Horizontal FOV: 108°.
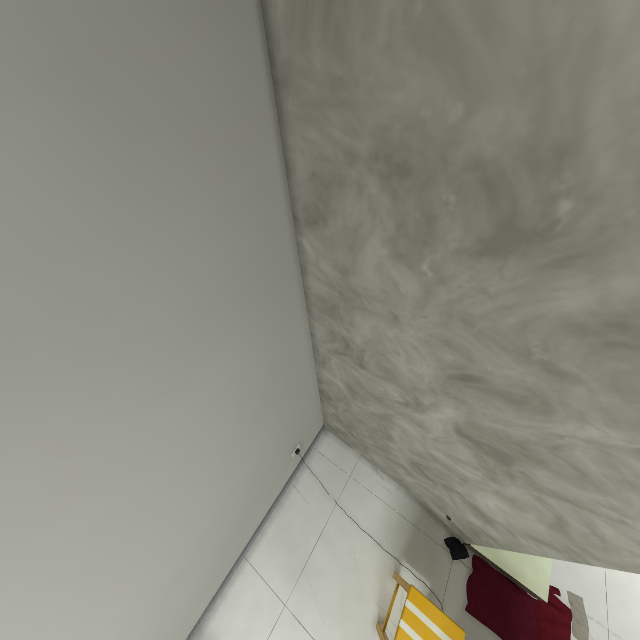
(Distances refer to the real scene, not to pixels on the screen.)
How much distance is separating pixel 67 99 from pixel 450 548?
100.08 inches

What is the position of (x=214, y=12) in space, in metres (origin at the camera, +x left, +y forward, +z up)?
(0.157, 0.345, 0.459)

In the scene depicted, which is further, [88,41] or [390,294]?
[390,294]

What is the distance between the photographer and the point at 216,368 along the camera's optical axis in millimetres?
653

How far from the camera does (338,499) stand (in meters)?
1.810

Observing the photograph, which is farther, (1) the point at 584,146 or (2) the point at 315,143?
(2) the point at 315,143

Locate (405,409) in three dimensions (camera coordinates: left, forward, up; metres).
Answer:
(-0.364, 0.984, -0.381)

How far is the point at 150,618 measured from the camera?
910 mm

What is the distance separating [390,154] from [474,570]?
2.399 meters

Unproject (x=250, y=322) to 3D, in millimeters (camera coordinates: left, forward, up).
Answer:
(209, 694, -8)

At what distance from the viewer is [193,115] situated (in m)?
0.374

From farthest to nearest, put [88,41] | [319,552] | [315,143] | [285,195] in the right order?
1. [319,552]
2. [285,195]
3. [315,143]
4. [88,41]

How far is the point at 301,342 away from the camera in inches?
40.85

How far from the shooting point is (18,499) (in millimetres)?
387

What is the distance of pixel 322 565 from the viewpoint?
158.1 centimetres

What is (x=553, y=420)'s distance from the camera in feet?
1.859

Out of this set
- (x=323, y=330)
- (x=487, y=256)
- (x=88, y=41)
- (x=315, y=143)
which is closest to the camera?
(x=88, y=41)

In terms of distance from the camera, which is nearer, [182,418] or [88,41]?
[88,41]

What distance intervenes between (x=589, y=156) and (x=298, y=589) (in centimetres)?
237.1

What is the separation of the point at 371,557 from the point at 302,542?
1.598ft

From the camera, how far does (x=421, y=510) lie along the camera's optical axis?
68.41 inches

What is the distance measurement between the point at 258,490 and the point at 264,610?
853 mm

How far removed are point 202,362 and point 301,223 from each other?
1.519 ft
